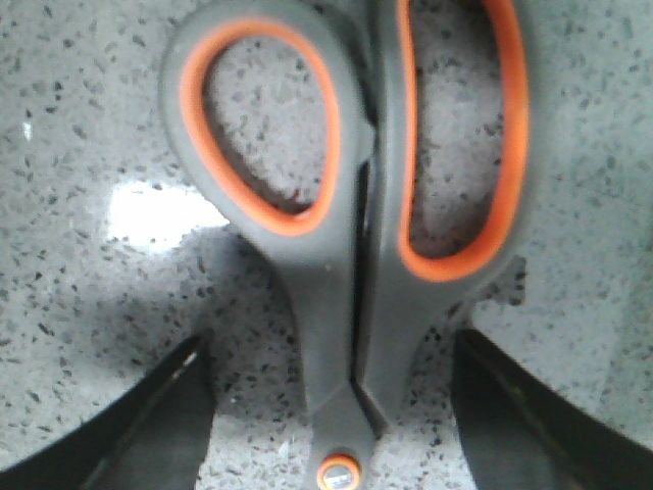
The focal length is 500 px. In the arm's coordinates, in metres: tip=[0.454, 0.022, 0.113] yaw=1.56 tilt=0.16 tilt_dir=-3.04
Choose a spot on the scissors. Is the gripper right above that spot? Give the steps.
Scissors: at (353, 295)
Spot straight below the gripper: (333, 369)
Offset right in the image ≈ 0.005 m
Offset up in the image ≈ 0.018 m
Image right, in the arm's axes = (cos(yaw), sin(yaw)) = (cos(1.56), sin(1.56)) = (0.011, 1.000)
Image up, in the arm's axes = (-sin(yaw), cos(yaw)) = (-1.000, 0.011)
Move = offset right · image right + offset up · image up = 0.005 · (0.011, 1.000) + 0.018 · (-1.000, 0.011) = (-0.018, 0.005) m
New position = tip + move = (0.454, 0.022) + (-0.018, 0.005) = (0.436, 0.027) m
Length of the move = √((-0.018)² + 0.005²) = 0.019 m
Lined up (within 0.02 m)? 0.019 < 0.02, so yes
